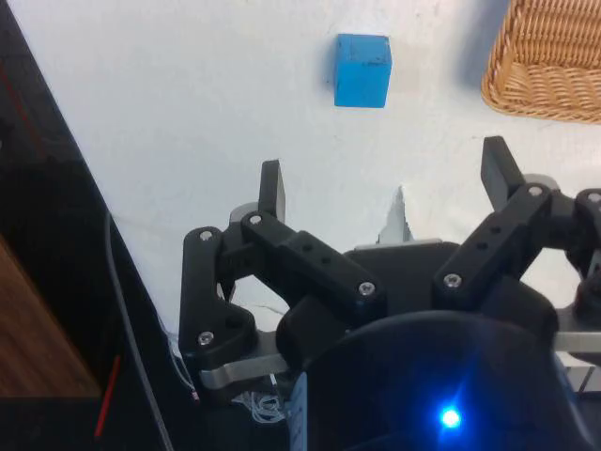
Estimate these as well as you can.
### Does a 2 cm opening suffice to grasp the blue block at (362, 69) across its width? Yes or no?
No.

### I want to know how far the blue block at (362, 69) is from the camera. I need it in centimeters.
~52.5 cm.

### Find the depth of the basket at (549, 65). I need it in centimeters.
~56.0 cm.

